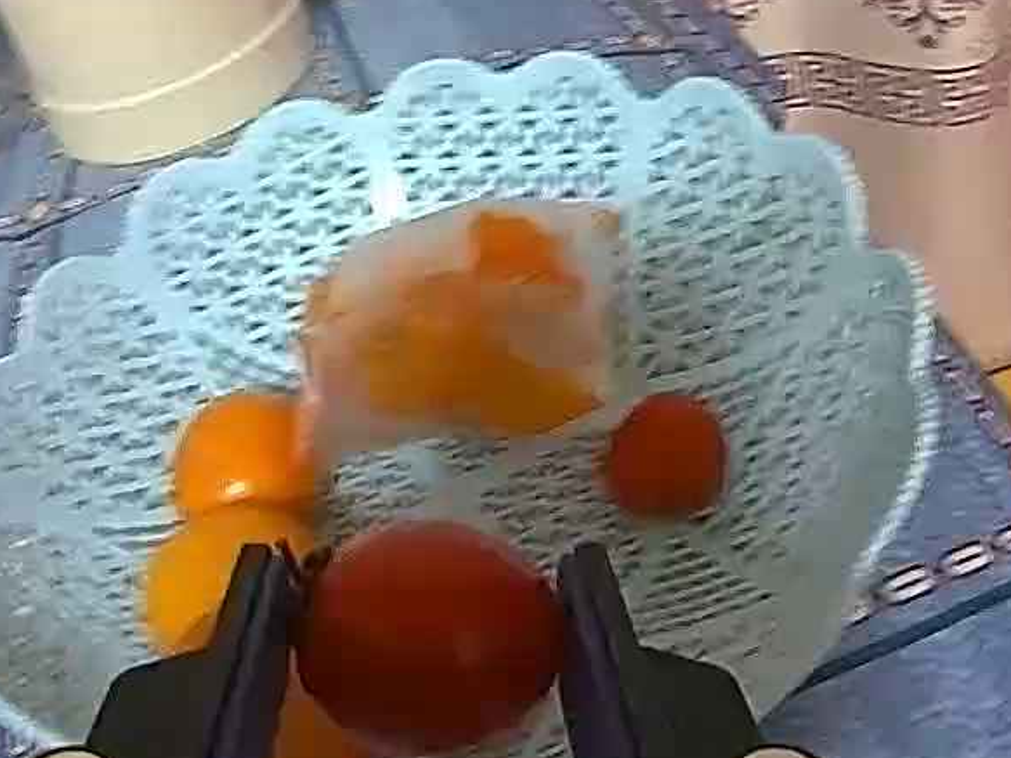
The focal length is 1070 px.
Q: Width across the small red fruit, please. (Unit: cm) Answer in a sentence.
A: My estimate is 2.7 centimetres.
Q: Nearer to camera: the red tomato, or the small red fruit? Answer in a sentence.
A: The red tomato is closest.
